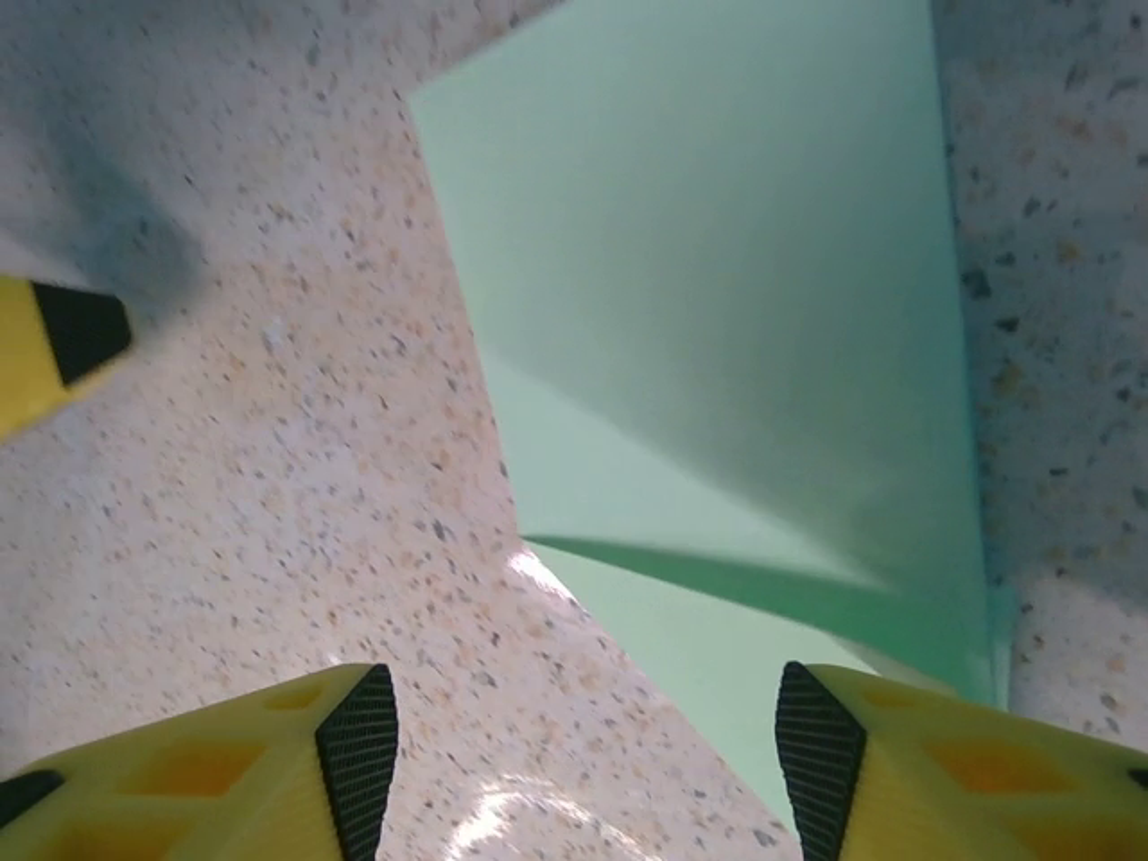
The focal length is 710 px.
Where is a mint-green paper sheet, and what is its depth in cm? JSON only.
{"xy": [691, 192], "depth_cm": 12.8}
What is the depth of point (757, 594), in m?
0.134
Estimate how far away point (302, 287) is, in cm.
18.2
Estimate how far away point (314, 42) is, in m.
0.166
